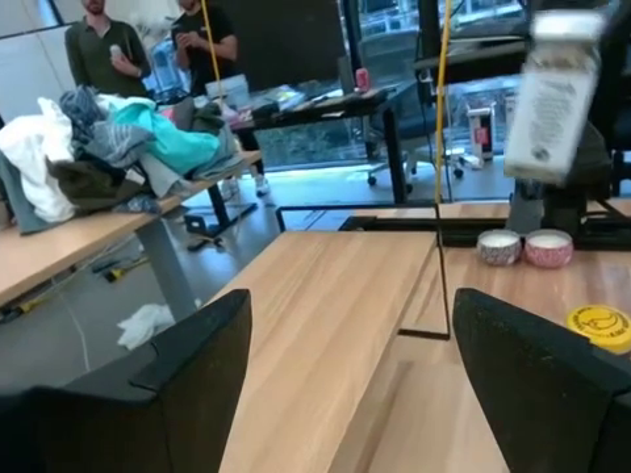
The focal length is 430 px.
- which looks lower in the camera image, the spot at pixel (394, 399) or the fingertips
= the spot at pixel (394, 399)
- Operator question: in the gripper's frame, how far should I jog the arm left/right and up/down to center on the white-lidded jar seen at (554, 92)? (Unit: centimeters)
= 15.7 to the right, 5.2 up
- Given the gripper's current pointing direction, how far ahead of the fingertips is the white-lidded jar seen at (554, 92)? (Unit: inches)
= 8.2
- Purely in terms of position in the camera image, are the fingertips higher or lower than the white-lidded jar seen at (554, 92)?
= lower
